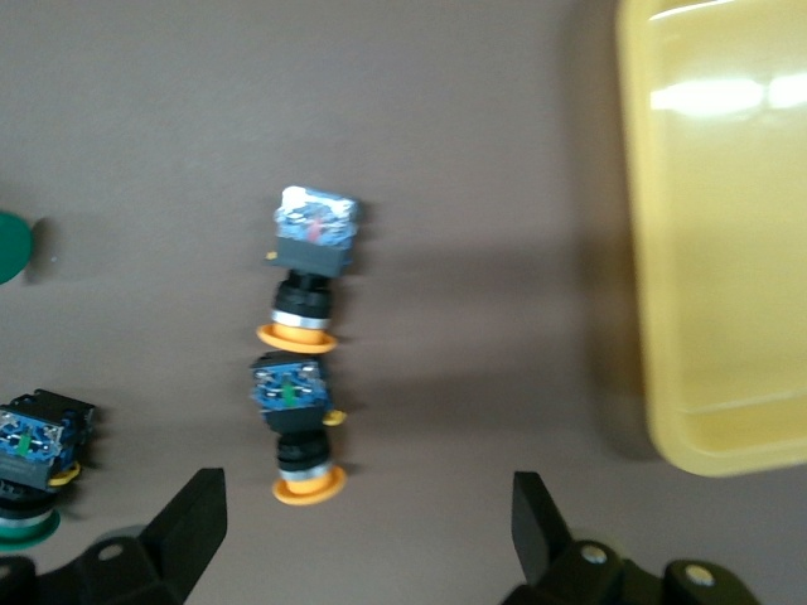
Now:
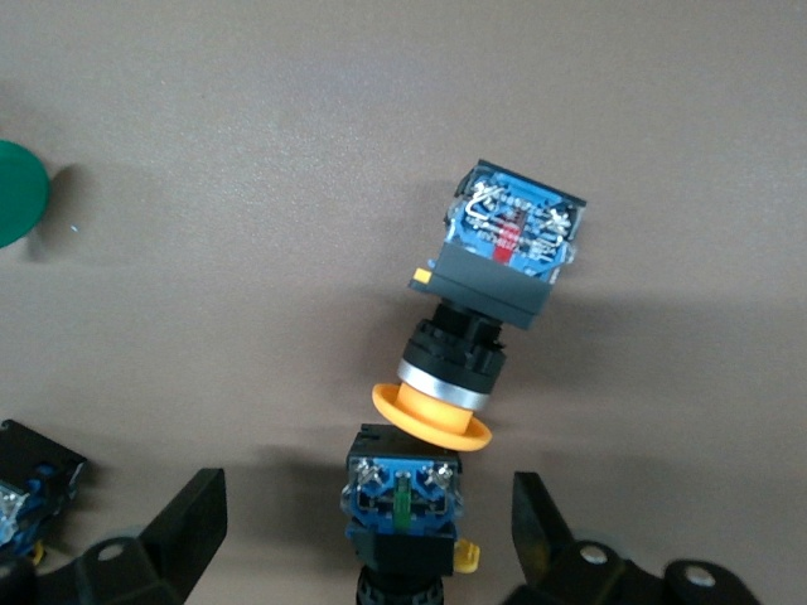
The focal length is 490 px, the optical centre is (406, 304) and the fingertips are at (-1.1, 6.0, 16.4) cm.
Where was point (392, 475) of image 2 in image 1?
[280, 375]
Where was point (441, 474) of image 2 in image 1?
[306, 370]
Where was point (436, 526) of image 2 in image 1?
[310, 400]
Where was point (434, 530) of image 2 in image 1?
[309, 402]
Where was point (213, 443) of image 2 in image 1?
[173, 380]
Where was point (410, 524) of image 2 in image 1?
[294, 402]
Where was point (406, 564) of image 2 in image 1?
[297, 425]
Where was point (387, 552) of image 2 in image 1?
[285, 421]
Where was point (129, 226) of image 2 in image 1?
[90, 251]
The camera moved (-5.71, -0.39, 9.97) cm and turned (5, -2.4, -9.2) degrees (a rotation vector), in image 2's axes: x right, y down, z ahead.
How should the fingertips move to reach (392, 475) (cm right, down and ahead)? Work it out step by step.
Same point in image 1: (280, 375)
Lens distortion: small
With the camera's turn undone = (280, 375) rotated by (-5, 2.4, 9.2) degrees = (287, 398)
Parallax in x = 287 - 392 = -105 px
Pixels from centre = 287 - 406 = -119 px
Depth = (focal length * move right - pixels from centre * move ahead) / parallax = (490 * (-5.71) - (-119) * 9.97) / (-105) = (-2797.9 - (-1186.43)) / (-105) = -1611.47 / (-105) = 15.3 cm
Right of the camera = (x - centre x) * depth / focal length = (392 - 406) * 15.3 / 490 = -0.4 cm
Down from the camera = (y - centre y) * depth / focal length = (475 - 304) * 15.3 / 490 = 5.3 cm
From the fingertips = (right, down, depth) - fingertips = (-0.4, 5.3, 15.3) - (-1.1, 6.0, 16.4) = (0.7, -0.7, -1.1) cm
If I closed now, would that point be between the fingertips? yes
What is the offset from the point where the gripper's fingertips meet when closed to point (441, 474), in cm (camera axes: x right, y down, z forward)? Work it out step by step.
Same point in image 1: (306, 370)
Lens distortion: small
With the camera's turn undone = (306, 370) rotated by (-5, 2.4, 9.2) degrees = (313, 398)
Parallax in x = 313 - 441 = -128 px
Pixels from centre = 313 - 406 = -93 px
Depth = (focal length * move right - pixels from centre * move ahead) / parallax = (490 * (-5.71) - (-93) * 9.97) / (-128) = (-2797.9 - (-927.21)) / (-128) = -1870.69 / (-128) = 14.6 cm
Right of the camera = (x - centre x) * depth / focal length = (441 - 406) * 14.6 / 490 = 1.0 cm
Down from the camera = (y - centre y) * depth / focal length = (474 - 304) * 14.6 / 490 = 5.1 cm
From the fingertips = (right, down, depth) - fingertips = (1.0, 5.1, 14.6) - (-1.1, 6.0, 16.4) = (2.1, -0.9, -1.8) cm
If I closed now, would that point be between the fingertips? maybe
